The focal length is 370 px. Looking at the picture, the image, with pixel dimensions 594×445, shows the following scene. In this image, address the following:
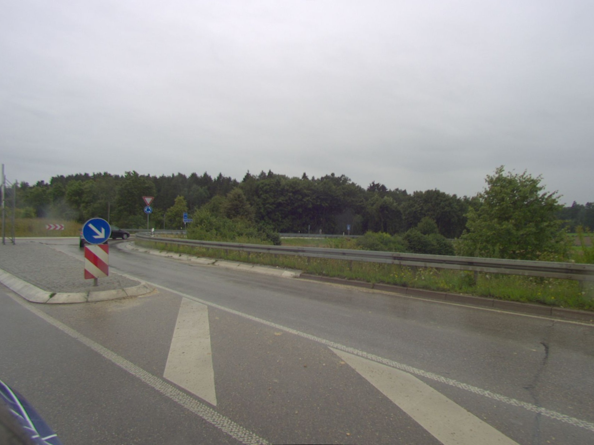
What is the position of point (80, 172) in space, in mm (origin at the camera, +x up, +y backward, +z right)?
(1072, -8361, -4756)

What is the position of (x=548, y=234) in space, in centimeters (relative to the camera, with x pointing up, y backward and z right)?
(-38, -1181, 825)

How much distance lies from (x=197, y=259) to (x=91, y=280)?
809 cm

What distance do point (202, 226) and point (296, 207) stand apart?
48274 mm

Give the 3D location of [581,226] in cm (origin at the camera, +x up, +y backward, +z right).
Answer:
(-9, -849, 672)

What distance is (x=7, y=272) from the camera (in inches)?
476

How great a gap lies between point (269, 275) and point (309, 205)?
67118 millimetres

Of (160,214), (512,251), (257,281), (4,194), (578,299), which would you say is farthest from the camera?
(160,214)

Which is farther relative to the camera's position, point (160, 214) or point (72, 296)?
point (160, 214)

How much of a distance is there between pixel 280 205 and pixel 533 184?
67986 millimetres

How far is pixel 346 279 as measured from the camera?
1059cm

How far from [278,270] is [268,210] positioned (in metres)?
64.3

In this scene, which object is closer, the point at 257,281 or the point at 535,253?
the point at 257,281

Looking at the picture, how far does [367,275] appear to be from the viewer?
10583 mm

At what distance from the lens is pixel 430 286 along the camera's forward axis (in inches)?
337

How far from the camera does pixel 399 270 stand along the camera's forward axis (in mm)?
9973

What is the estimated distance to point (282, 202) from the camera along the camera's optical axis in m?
78.7

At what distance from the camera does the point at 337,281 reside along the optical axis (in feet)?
34.5

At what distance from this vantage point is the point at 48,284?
930 cm

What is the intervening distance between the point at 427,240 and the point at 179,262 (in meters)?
54.1

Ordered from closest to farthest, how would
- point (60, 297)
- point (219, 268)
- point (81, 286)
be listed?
point (60, 297) < point (81, 286) < point (219, 268)

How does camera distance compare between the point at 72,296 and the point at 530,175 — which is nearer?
the point at 72,296

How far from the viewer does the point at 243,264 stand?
51.6 ft
